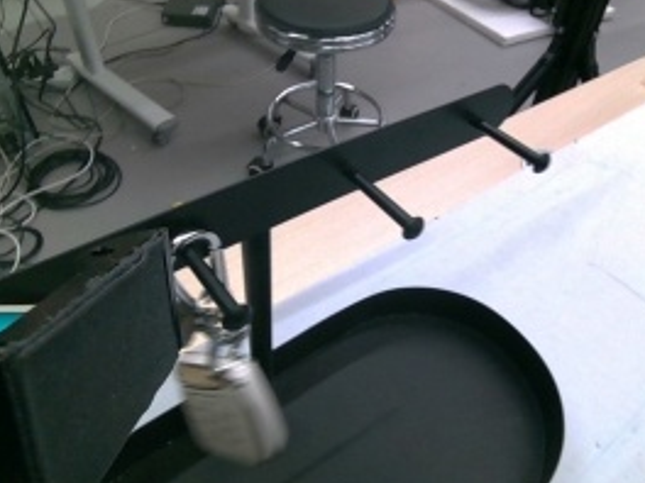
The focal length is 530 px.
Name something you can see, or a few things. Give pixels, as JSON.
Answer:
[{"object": "silver key fob", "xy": [230, 408]}]

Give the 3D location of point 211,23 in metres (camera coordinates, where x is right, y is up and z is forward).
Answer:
(-0.433, 0.863, 2.109)

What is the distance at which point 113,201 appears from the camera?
4.607 feet

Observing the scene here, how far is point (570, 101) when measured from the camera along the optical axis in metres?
0.619

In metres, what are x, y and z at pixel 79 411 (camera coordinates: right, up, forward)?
(-0.029, -0.020, 0.067)

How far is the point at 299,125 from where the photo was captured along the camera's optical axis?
1.453m

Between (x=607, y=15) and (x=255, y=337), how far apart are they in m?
2.635

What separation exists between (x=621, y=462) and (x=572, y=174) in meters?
0.278

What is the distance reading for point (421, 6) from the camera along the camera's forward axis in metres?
2.342

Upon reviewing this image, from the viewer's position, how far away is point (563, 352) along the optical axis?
14.06 inches

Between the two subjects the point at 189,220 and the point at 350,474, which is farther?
the point at 350,474

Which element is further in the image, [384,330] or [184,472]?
[384,330]

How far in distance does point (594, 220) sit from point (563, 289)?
94mm

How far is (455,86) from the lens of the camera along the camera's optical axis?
1.879m

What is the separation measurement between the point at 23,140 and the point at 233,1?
3.726 ft

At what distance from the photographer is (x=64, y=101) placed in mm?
1689

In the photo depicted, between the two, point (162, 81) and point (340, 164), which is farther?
point (162, 81)

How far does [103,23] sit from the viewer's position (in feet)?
6.877
